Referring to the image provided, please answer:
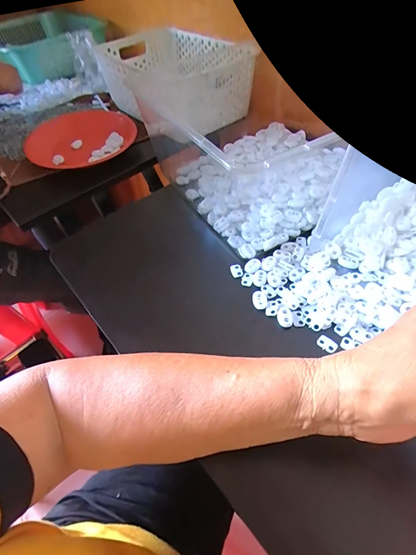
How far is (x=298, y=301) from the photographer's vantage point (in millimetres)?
334

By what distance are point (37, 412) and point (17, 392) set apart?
2.4 centimetres

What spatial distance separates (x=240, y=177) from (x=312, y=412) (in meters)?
0.352

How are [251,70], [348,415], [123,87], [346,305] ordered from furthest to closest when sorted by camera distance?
[123,87], [251,70], [346,305], [348,415]

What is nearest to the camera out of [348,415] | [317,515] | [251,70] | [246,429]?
[348,415]

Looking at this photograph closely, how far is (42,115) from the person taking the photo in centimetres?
70.1

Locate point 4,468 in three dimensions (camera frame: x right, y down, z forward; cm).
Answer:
(-13.8, 12.9, 20.7)

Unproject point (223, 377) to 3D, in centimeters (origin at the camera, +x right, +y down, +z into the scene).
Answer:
(1.1, 7.0, 21.5)

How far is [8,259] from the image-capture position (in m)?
0.678

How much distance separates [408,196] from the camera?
353mm

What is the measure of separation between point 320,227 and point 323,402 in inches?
8.55

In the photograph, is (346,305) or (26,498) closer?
(26,498)

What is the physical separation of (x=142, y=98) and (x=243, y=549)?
3.405 feet

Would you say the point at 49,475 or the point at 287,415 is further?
the point at 49,475

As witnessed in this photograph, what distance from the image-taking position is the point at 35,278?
698 millimetres

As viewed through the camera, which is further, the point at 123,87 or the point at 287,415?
the point at 123,87

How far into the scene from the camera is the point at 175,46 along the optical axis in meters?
0.725

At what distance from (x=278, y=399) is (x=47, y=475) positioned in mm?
180

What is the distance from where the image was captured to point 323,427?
0.199 m

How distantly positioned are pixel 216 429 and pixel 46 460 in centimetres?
12.9

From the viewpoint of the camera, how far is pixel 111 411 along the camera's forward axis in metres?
0.219

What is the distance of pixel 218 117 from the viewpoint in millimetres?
582

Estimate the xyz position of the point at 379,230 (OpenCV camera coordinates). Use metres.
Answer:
(0.191, -0.053, 0.341)
